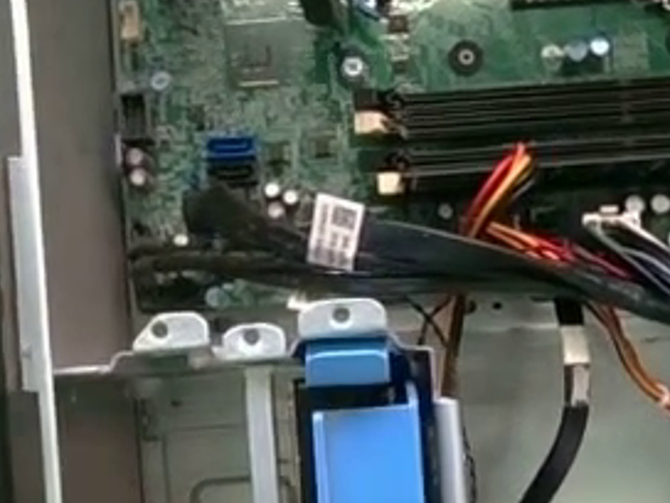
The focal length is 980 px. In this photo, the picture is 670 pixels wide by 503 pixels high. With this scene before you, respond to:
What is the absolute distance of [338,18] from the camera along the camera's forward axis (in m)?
0.318

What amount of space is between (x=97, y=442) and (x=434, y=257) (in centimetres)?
11.6

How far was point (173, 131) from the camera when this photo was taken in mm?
345

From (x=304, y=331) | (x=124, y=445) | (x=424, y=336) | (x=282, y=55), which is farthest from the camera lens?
(x=282, y=55)

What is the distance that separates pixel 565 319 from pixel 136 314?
0.149 m

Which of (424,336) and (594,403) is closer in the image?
(424,336)

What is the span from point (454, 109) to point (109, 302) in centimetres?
13.0

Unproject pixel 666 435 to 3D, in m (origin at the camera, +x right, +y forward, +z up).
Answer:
(0.119, 0.340, -0.066)

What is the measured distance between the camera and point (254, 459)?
195mm

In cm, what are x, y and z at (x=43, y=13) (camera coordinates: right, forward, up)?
(-7.9, 27.9, 6.4)

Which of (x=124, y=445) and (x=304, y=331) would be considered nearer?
(x=304, y=331)

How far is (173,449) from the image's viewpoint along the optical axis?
13.56 inches

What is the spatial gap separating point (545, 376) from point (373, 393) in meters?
0.164

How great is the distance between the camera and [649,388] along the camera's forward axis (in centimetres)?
32.0

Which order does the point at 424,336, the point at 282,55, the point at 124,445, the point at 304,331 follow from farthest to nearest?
1. the point at 282,55
2. the point at 124,445
3. the point at 424,336
4. the point at 304,331

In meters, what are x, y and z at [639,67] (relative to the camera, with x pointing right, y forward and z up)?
(0.104, 0.340, 0.062)

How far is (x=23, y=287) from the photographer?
7.38 inches

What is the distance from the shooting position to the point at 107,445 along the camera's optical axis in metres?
0.305

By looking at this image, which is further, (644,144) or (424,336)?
(644,144)

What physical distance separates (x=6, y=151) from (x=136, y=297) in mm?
150

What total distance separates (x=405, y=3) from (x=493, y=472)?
0.166 m

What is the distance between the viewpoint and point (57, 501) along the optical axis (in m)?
0.183

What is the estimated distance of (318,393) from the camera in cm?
19.4
